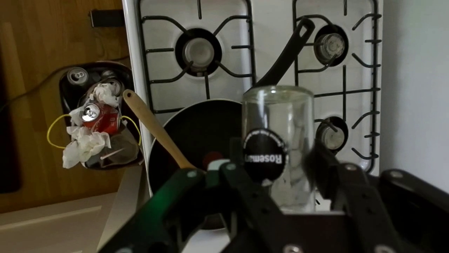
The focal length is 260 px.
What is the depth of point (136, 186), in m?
1.035
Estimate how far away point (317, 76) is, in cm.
61.6
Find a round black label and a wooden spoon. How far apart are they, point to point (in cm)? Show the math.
Round black label: at (265, 156), depth ≈ 14.5 cm
Wooden spoon: at (136, 104), depth ≈ 40.8 cm
Offset in the image plane ≈ 17.3 cm
Depth offset = 40.8 - 14.5 = 26.3 cm
Straight-line distance = √(offset in the image plane² + depth offset²) = √(17.3² + 26.3²) = 31.5 cm
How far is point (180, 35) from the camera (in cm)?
52.4
